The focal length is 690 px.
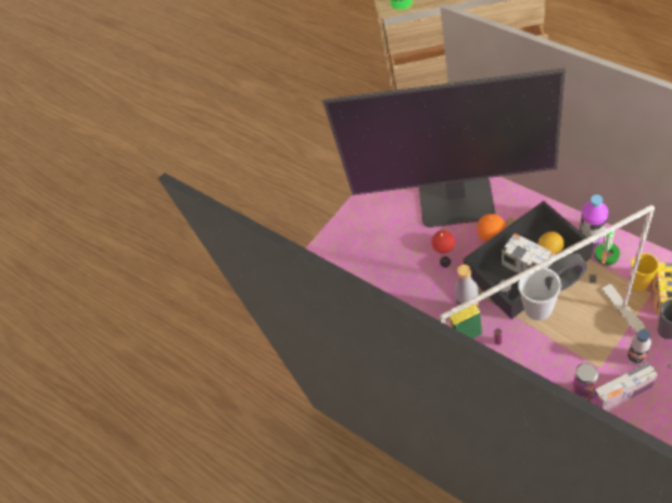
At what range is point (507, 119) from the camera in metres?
1.761

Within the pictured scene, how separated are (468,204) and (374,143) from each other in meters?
0.371

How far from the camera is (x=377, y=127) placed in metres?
1.792

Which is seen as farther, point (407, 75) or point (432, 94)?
point (407, 75)

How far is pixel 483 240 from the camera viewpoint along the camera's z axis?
1919mm

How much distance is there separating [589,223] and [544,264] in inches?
20.66

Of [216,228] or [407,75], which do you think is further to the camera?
[407,75]

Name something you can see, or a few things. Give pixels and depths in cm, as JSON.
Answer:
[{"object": "sponge", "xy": [467, 322], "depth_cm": 133.5}, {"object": "can", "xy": [584, 380], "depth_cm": 151.7}, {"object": "box", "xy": [669, 283], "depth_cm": 166.5}]

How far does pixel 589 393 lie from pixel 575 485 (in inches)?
10.68

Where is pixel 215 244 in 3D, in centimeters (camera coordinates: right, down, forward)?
(-27.4, -1.5, 166.1)

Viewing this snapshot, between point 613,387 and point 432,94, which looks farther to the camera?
point 432,94

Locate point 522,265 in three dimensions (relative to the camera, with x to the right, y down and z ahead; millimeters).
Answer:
(504, 37, 1817)

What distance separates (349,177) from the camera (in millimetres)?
1957

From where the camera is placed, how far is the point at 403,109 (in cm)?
173.9

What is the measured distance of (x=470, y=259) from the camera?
6.058ft

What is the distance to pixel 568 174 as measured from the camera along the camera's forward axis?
89.98 inches

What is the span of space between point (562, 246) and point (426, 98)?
1.813ft

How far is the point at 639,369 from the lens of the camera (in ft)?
5.061
